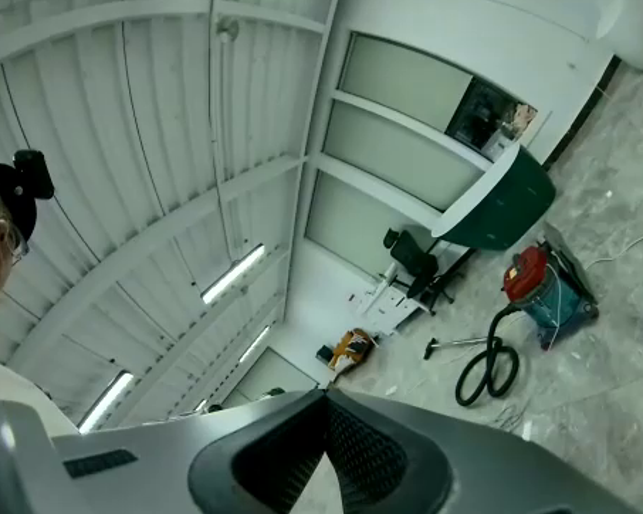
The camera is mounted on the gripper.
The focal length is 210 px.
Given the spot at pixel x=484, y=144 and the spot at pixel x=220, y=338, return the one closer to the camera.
Pretty sure it's the spot at pixel x=484, y=144.
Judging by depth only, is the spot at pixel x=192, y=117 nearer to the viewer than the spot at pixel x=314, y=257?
yep
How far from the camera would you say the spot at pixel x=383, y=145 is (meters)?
Maybe 2.65 metres.
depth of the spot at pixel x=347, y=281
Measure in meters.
4.33 metres from the camera.
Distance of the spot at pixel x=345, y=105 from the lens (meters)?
Maybe 2.59 metres.
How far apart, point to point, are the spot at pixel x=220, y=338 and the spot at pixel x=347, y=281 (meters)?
It comes to 2.94 metres.
